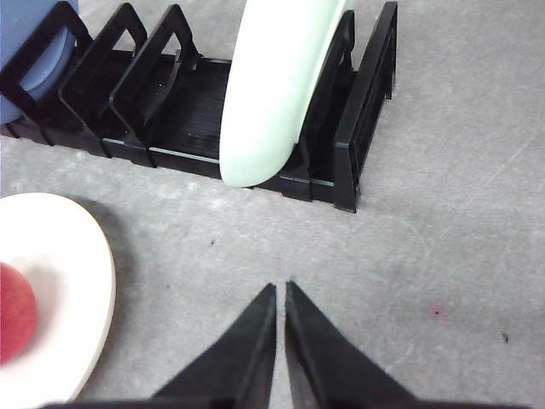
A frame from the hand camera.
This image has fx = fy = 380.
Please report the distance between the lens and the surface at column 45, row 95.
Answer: about 36.2 cm
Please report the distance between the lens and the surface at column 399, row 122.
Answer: about 30.0 cm
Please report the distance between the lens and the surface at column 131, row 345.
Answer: about 26.4 cm
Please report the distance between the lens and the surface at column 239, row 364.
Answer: about 7.8 cm
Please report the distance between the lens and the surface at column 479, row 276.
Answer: about 23.5 cm
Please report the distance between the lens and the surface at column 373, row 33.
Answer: about 24.4 cm
